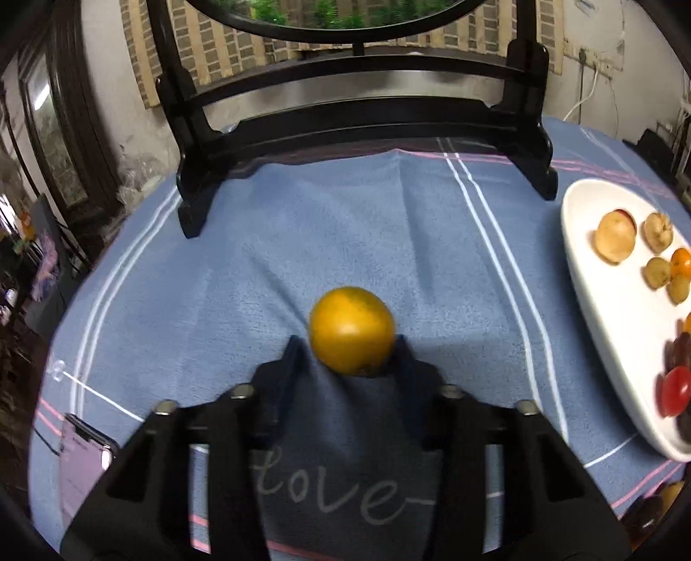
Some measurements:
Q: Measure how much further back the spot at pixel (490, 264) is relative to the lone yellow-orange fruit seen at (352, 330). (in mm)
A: 47 millimeters.
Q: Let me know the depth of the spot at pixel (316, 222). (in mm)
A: 184 millimeters.
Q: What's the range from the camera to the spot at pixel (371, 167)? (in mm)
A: 228 millimeters.
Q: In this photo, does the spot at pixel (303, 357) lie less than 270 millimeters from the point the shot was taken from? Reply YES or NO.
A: YES.
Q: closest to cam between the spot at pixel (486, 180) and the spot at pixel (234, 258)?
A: The spot at pixel (234, 258).
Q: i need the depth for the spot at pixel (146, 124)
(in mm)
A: 746 millimeters.
